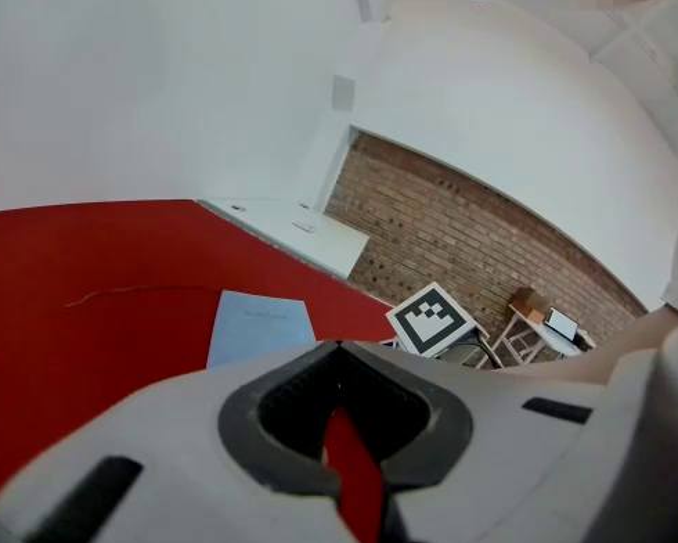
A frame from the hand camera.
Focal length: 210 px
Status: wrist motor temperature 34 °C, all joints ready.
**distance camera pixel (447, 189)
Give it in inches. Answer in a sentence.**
Pixel (447, 189) has a depth from the camera of 54.1 inches.

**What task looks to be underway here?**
Possibly reaching for the light blue book

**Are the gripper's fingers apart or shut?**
Open, with a gap between the fingers

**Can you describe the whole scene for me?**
A gripper with dark fingertips is held over a bright red surface with a light blue book or notebook lying on it. Beyond it are white walls, a brick section, a black and white square marker, and a small white table with a brown box on it.

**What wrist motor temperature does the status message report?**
34 °C

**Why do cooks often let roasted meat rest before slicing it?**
Resting helps the meat hold on to its juices, so less runs out when it is cut.

